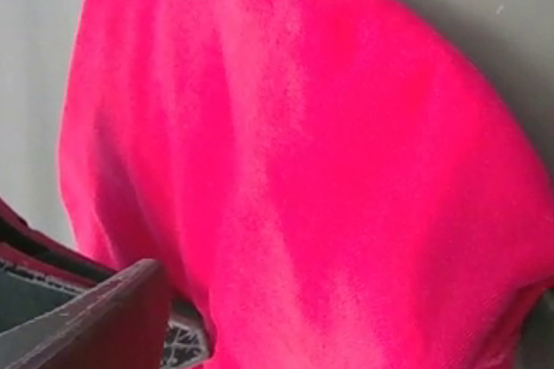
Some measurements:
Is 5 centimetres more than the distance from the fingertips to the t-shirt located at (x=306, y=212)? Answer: yep
